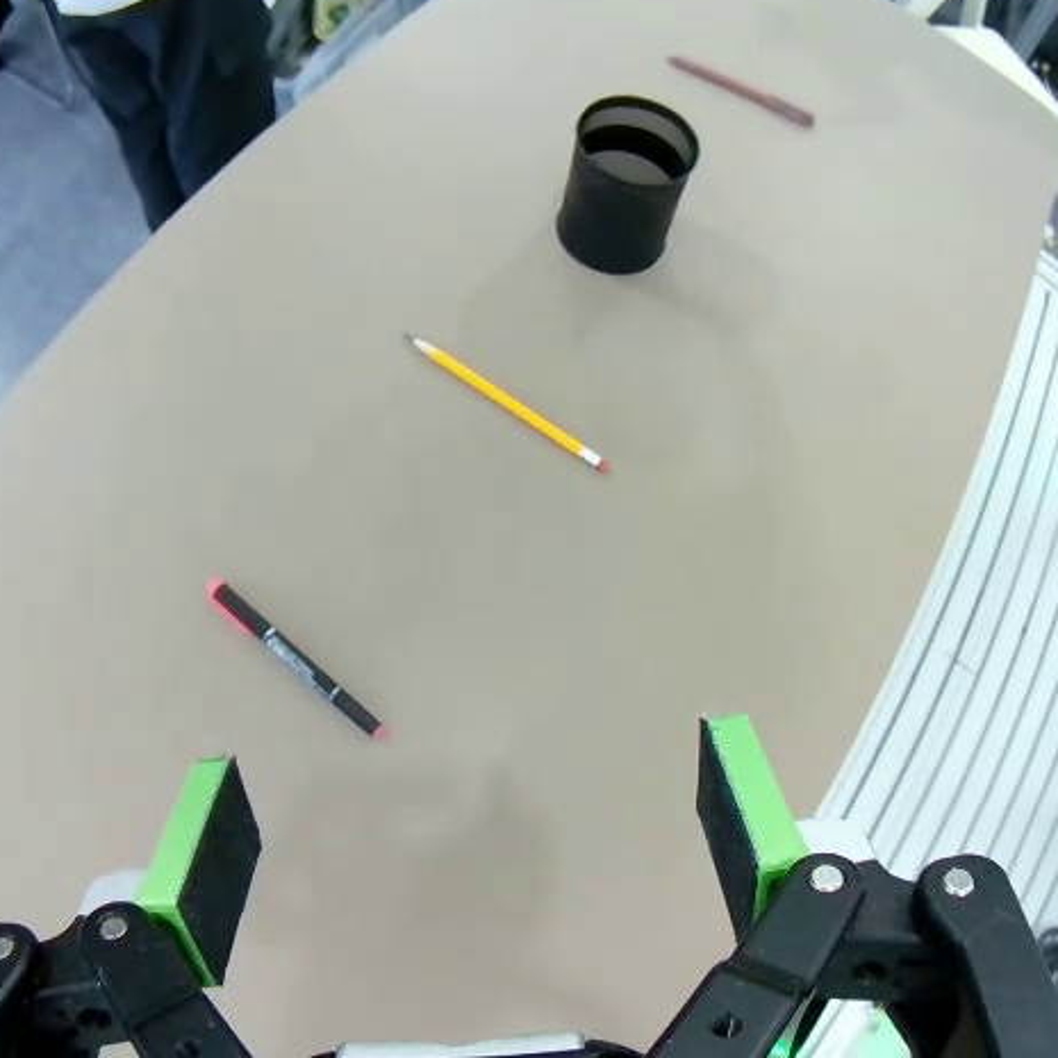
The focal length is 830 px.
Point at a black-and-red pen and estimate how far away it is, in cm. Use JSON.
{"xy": [296, 663], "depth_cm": 46.8}
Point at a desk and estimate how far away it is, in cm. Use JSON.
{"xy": [799, 488], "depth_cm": 52.1}
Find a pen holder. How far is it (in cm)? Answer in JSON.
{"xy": [631, 187], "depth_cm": 47.9}
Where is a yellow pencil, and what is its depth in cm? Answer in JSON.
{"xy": [508, 401], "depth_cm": 53.0}
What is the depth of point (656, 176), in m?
0.53
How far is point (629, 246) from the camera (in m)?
0.54
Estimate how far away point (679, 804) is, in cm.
45.8
